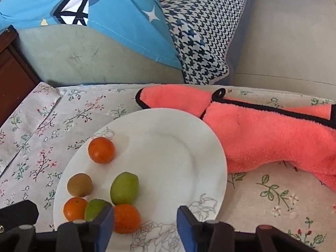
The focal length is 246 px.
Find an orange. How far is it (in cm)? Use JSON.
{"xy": [126, 218], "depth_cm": 22.4}
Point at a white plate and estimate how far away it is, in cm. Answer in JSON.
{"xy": [180, 143], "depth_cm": 27.0}
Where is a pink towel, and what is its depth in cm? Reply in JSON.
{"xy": [295, 143], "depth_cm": 18.5}
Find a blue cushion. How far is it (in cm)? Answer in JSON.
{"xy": [94, 14], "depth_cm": 31.0}
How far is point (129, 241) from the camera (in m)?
0.229
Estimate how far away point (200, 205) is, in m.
0.212
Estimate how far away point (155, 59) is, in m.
0.353
